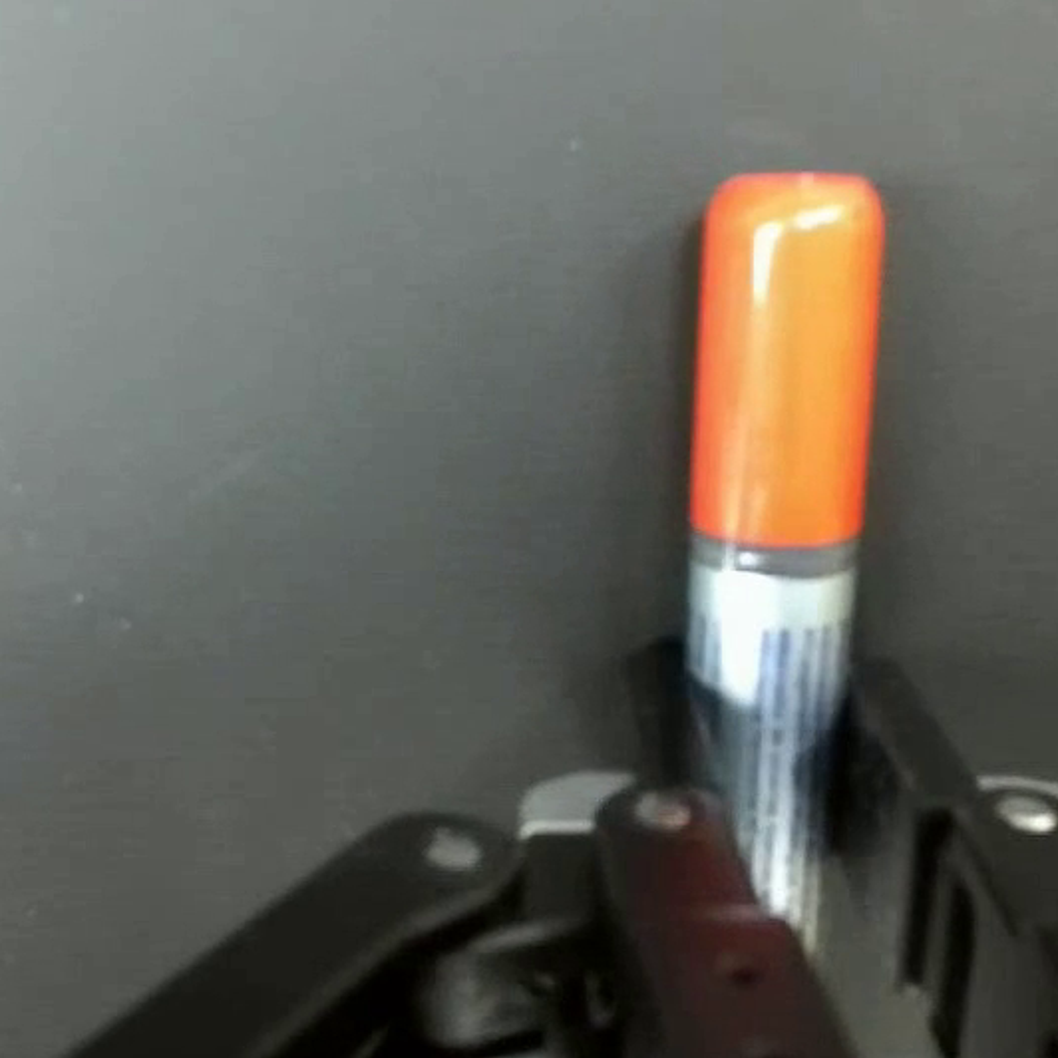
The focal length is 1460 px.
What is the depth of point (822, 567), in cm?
15.4
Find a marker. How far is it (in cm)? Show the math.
Position in the image: (794, 225)
Opposite edges: (693, 548), (853, 559)
Span in pixels = sqrt((853 - 693)**2 + (559 - 548)**2) = 160 px
True span ~ 1.7 cm
Depth = focal length * true span / span in pixels = 1460 * 1.7 / 160 = 15.5 cm
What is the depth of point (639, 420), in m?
0.17
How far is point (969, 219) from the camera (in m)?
0.16
